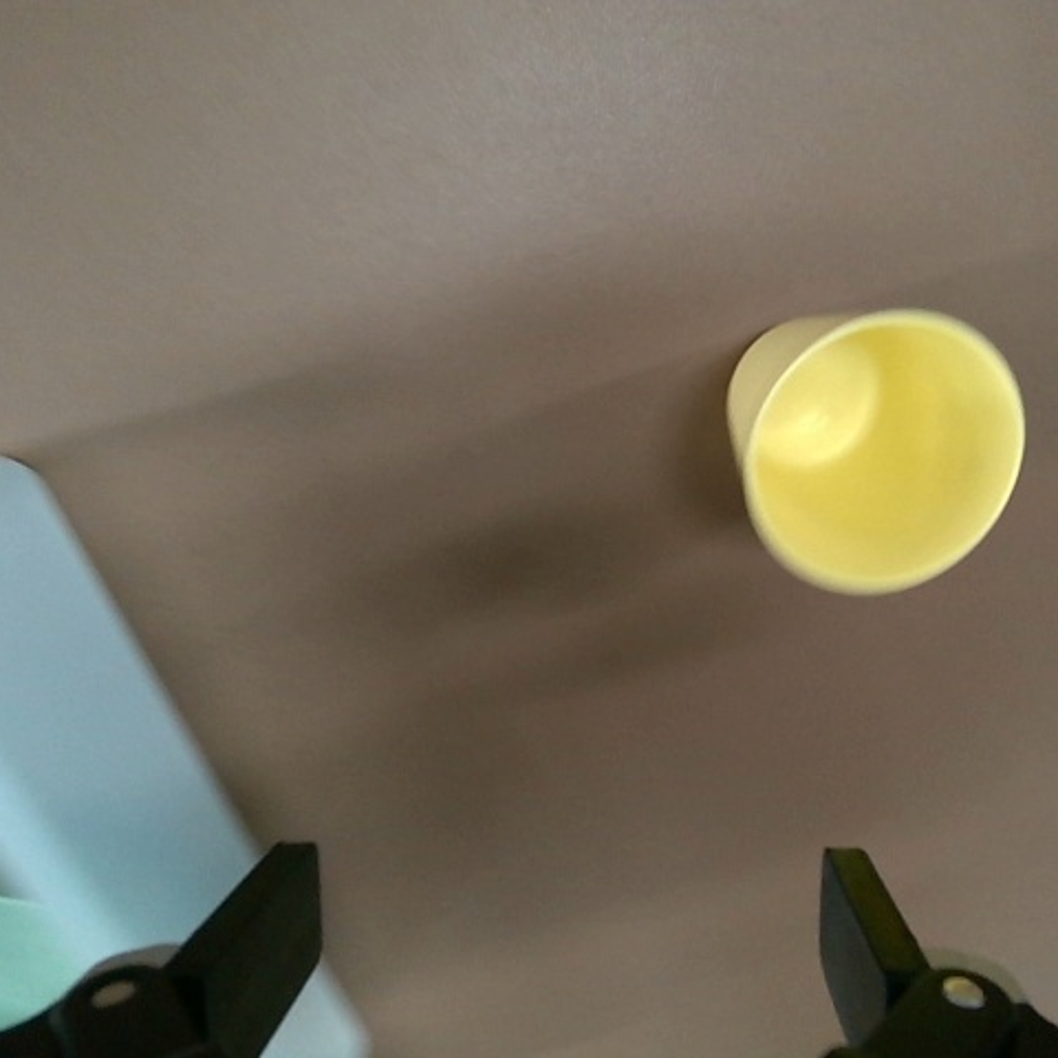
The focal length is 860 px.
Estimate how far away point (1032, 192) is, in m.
0.283
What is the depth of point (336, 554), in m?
0.312
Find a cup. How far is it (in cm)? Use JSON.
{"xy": [873, 424], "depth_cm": 30.2}
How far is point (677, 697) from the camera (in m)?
0.348
